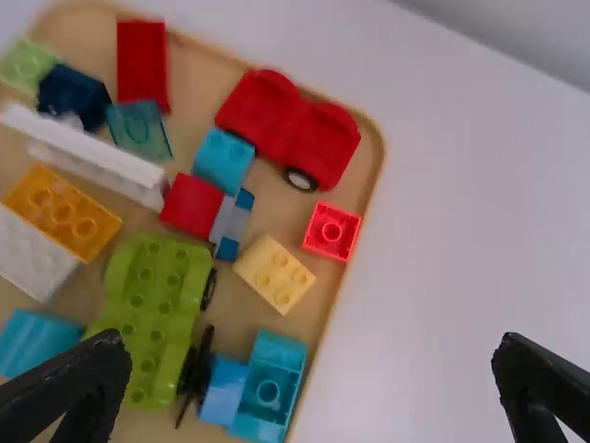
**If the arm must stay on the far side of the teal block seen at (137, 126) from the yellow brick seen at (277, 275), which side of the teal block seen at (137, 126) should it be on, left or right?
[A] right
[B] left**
B

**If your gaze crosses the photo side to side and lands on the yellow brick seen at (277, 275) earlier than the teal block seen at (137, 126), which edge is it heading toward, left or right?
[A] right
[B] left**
B

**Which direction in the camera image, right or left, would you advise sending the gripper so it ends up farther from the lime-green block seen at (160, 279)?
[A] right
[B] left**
A

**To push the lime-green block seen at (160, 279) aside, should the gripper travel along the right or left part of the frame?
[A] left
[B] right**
A

